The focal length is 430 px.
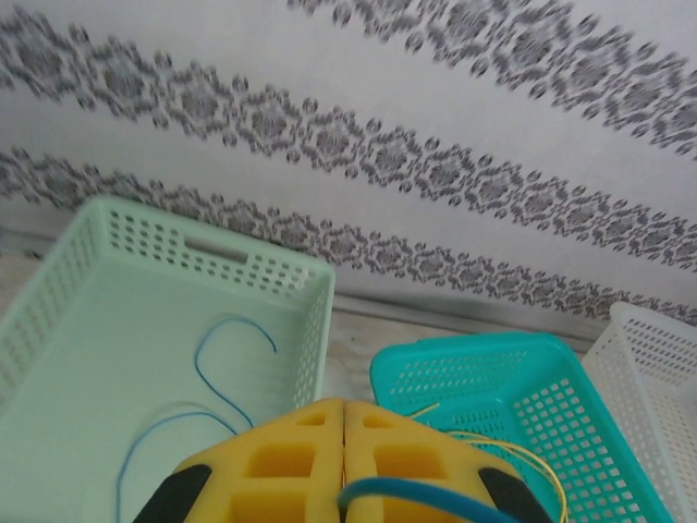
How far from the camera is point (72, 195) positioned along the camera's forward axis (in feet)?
1.42

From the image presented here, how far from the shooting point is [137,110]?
14.29 inches

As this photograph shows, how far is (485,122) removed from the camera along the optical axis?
1.265 feet

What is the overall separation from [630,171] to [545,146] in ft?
0.35

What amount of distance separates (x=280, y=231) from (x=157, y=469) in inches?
10.23

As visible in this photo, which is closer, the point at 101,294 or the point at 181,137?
the point at 181,137

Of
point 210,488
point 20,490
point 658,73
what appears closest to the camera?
point 210,488

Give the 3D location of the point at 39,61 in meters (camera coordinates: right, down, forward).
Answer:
(-0.233, -0.157, 0.328)

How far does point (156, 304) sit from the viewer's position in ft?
1.49

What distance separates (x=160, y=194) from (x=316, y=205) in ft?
0.52

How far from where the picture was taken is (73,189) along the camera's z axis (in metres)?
0.43

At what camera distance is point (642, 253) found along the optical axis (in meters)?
0.54

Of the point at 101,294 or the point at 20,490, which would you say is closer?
the point at 20,490

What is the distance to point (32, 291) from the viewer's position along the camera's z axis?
0.34m

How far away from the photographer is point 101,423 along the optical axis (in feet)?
1.21

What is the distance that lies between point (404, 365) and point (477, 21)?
297mm

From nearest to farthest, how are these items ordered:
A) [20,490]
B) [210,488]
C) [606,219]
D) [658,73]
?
[210,488], [20,490], [658,73], [606,219]

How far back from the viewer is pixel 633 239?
0.52 meters

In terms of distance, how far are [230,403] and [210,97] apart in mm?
281

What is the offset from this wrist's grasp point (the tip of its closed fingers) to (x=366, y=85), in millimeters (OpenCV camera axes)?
(20, -183, 260)

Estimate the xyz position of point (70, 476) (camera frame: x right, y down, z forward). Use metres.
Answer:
(-0.217, 0.170, 0.340)

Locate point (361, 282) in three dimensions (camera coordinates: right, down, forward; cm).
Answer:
(2.6, 2.3, 56.3)

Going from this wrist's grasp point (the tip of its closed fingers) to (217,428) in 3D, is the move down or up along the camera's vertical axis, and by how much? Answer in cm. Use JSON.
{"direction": "down", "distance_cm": 11.9}

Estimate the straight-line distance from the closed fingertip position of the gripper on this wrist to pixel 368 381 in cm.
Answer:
41.0

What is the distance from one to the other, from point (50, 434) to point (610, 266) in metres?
0.64

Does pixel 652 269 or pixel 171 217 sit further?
pixel 652 269

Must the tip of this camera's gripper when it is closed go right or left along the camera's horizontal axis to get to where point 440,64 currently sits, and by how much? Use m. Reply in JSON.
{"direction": "right", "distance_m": 0.079}
